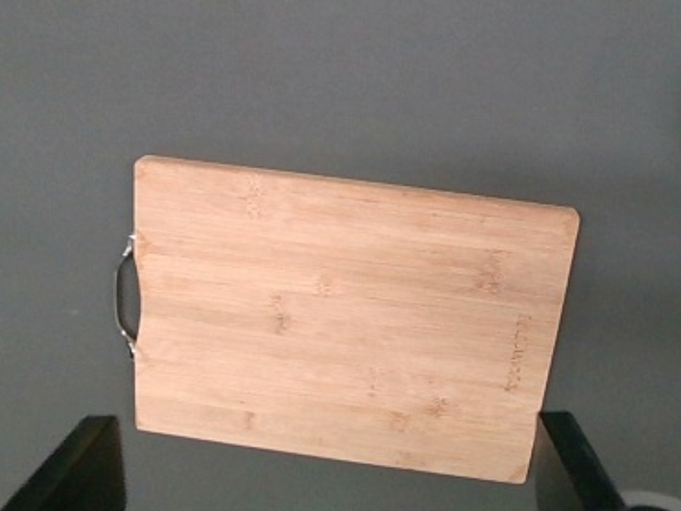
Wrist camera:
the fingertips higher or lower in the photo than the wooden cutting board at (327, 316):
lower
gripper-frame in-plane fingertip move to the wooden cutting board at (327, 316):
left: 28mm, down: 68mm
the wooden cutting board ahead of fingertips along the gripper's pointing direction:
381mm
